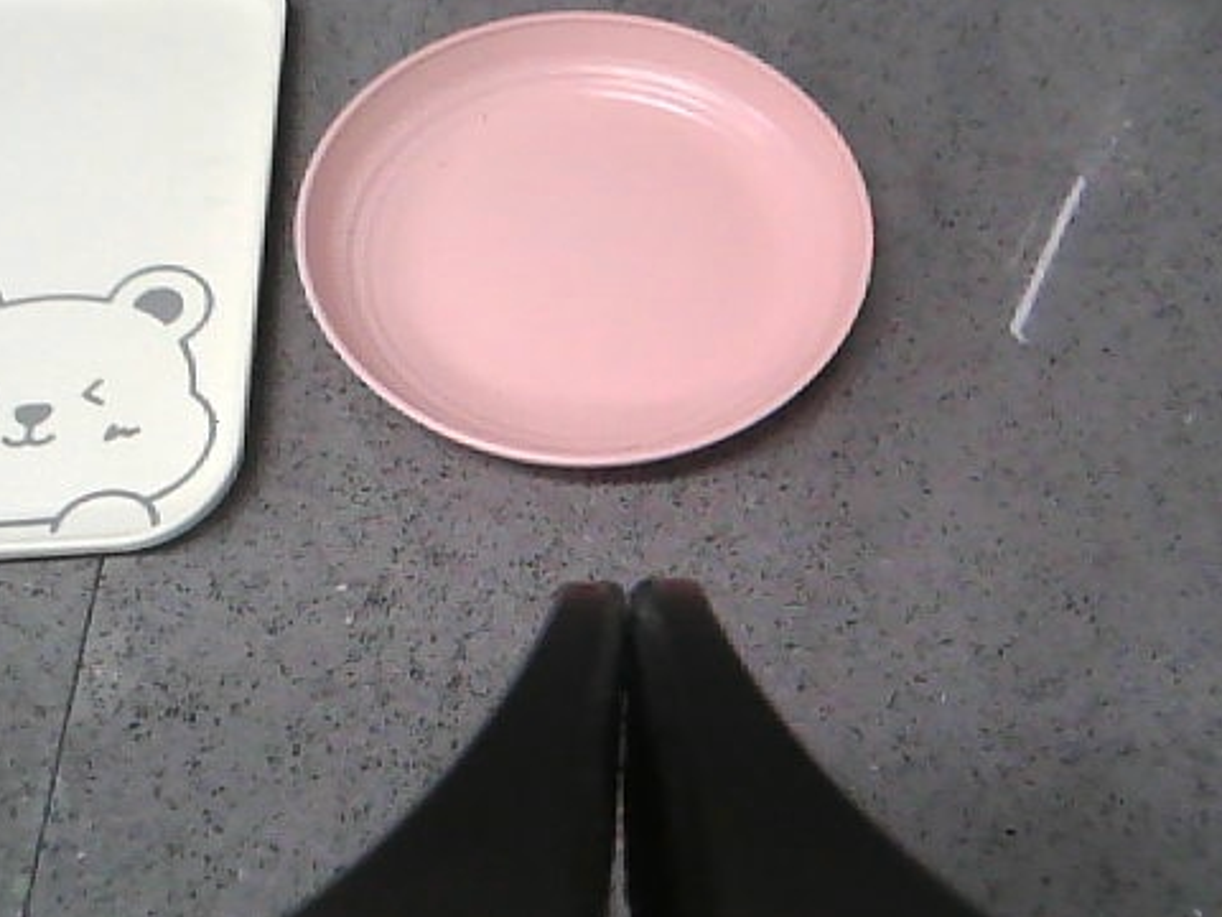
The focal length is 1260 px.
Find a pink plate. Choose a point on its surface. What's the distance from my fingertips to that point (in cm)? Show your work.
Where the fingertips would meet: pixel (634, 676), depth ~ 12.0 cm
Pink plate: pixel (589, 235), depth ~ 45.5 cm
Forward = object depth - fingertip depth = 45.5 - 12.0 = 33.5 cm
Right of the fingertips ~ -1.6 cm
Down from the fingertips ~ -7.5 cm
Distance = sqrt(forward**2 + right**2 + down**2) = sqrt(33.5**2 + (-1.6)**2 + (-7.5)**2) = 34.4 cm
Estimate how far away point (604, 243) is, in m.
0.453
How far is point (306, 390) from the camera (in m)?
0.424
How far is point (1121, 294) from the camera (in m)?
0.461
